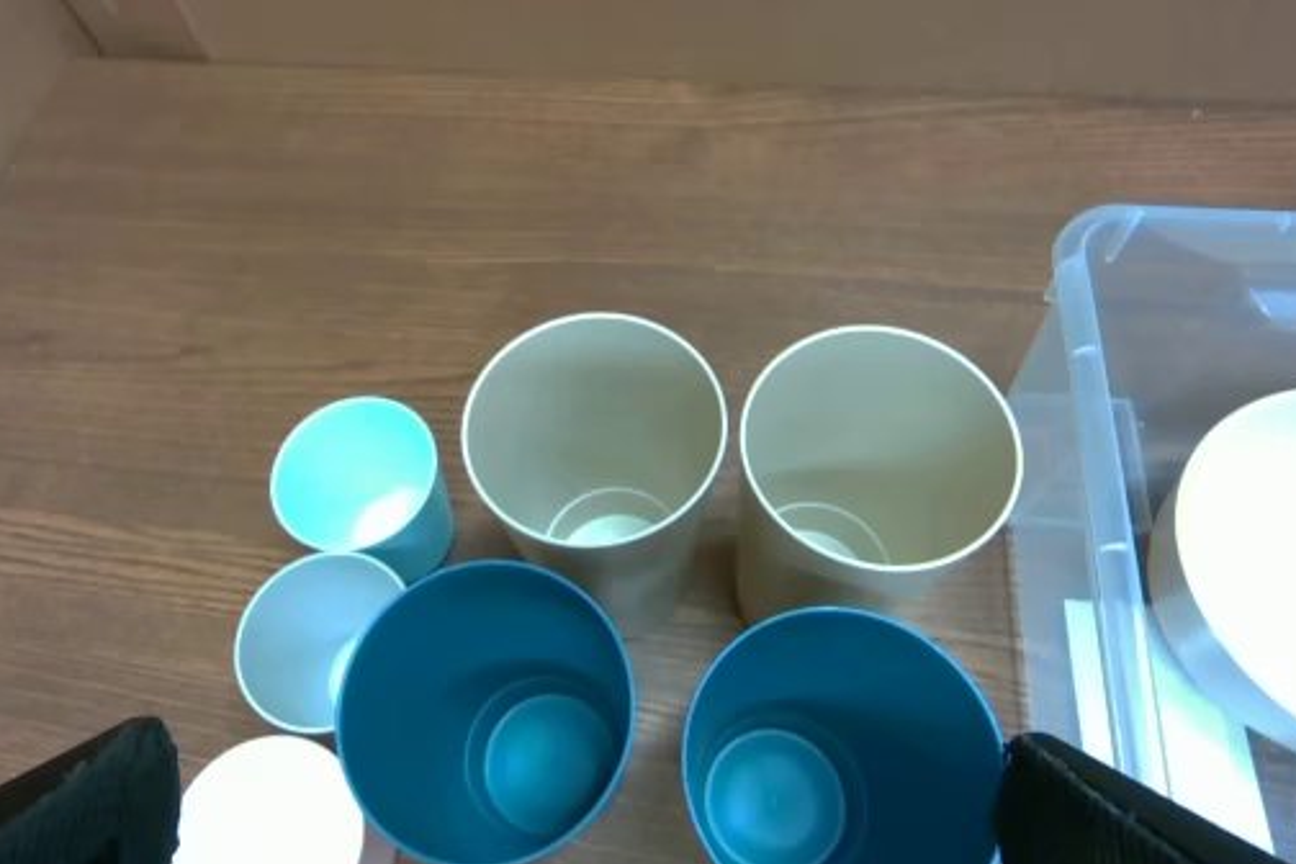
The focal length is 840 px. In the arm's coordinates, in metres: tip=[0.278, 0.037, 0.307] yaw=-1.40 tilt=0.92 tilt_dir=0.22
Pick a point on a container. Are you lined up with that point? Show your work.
Container: pixel (1222, 307)
Going straight down, the gripper lands at: (637, 849)
Error right in the image ≈ 0.269 m
Error up in the image ≈ 0.220 m
Image right, in the arm's axes = (cos(yaw), sin(yaw)) = (cos(-1.40), sin(-1.40)) = (0.170, -0.985)
Image up, in the arm's axes = (-sin(yaw), cos(yaw)) = (0.985, 0.170)
Move = error right × image right + error up × image up = 0.269 × (0.170, -0.985) + 0.220 × (0.985, 0.170) = (0.262, -0.228) m
New position = tip + move = (0.278, 0.037) + (0.262, -0.228) = (0.540, -0.191) m
Distance to move = √(0.262² + (-0.228)²) = 0.347 m
Lined up (within 0.02 m)? 0.347 ≥ 0.02, so no
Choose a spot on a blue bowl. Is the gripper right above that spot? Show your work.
Blue bowl: pixel (484, 711)
Going straight down, the gripper lands at: (637, 849)
Error right in the image ≈ -0.066 m
Error up in the image ≈ 0.055 m
Image right, in the arm's axes = (cos(yaw), sin(yaw)) = (cos(-1.40), sin(-1.40)) = (0.170, -0.985)
Image up, in the arm's axes = (-sin(yaw), cos(yaw)) = (0.985, 0.170)
Move = error right × image right + error up × image up = -0.066 × (0.170, -0.985) + 0.055 × (0.985, 0.170) = (0.043, 0.074) m
New position = tip + move = (0.278, 0.037) + (0.043, 0.074) = (0.321, 0.111) m
Distance to move = √(0.043² + 0.074²) = 0.086 m
Lined up (within 0.02 m)? 0.086 ≥ 0.02, so no
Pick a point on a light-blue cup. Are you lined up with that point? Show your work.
Light-blue cup: pixel (361, 497)
Going straight down, the gripper lands at: (637, 849)
Error right in the image ≈ -0.138 m
Error up in the image ≈ 0.163 m
Image right, in the arm's axes = (cos(yaw), sin(yaw)) = (cos(-1.40), sin(-1.40)) = (0.170, -0.985)
Image up, in the arm's axes = (-sin(yaw), cos(yaw)) = (0.985, 0.170)
Move = error right × image right + error up × image up = -0.138 × (0.170, -0.985) + 0.163 × (0.985, 0.170) = (0.137, 0.164) m
New position = tip + move = (0.278, 0.037) + (0.137, 0.164) = (0.415, 0.201) m
Distance to move = √(0.137² + 0.164²) = 0.214 m
Lined up (within 0.02 m)? 0.214 ≥ 0.02, so no
